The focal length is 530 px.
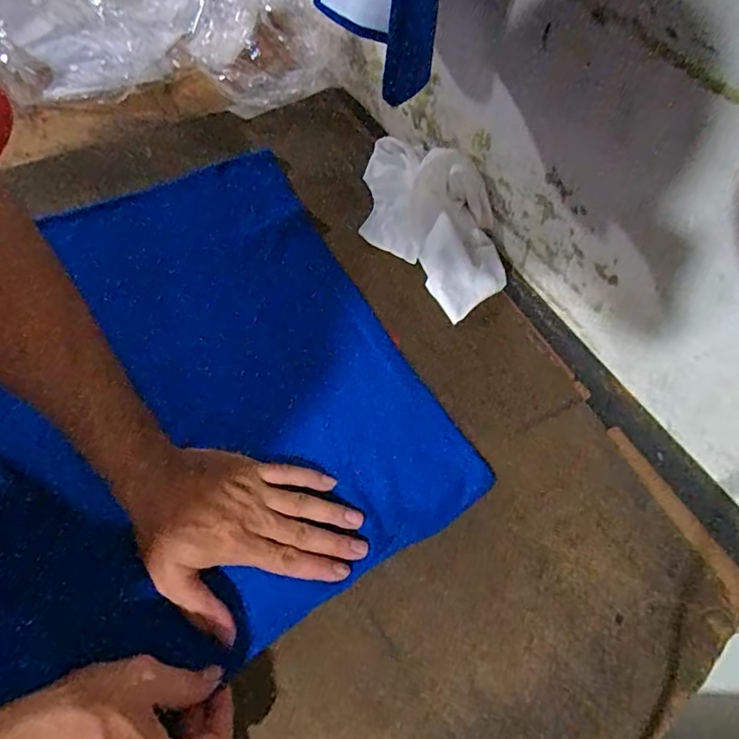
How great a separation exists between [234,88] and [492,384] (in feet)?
1.77

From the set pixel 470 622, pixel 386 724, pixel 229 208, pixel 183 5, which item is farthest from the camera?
pixel 183 5

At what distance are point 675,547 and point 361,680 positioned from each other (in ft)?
0.96

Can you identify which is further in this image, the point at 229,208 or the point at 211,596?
the point at 229,208

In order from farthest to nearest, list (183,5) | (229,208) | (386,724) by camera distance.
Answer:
1. (183,5)
2. (229,208)
3. (386,724)

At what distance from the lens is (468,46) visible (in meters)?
0.55

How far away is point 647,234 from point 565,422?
0.19 m

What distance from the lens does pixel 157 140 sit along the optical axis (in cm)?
66.2

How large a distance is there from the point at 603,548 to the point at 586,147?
0.36 metres

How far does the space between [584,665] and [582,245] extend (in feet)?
1.22

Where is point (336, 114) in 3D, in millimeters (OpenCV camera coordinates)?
(-47, -366, 726)

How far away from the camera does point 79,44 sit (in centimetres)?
69.0

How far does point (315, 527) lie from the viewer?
44.4 cm

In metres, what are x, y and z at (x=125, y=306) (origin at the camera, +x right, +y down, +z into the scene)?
(-0.239, -0.063, 0.517)

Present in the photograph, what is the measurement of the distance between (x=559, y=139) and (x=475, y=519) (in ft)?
1.21

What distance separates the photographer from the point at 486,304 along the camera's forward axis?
587 millimetres

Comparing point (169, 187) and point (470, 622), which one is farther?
point (169, 187)

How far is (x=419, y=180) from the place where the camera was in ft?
2.11

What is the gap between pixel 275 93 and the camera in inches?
26.94

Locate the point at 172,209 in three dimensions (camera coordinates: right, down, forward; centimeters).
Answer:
(-23.2, -19.0, 61.1)

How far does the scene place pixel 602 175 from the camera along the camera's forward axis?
0.47m

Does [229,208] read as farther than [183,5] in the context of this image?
No

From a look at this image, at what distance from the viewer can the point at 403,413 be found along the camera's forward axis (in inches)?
20.24
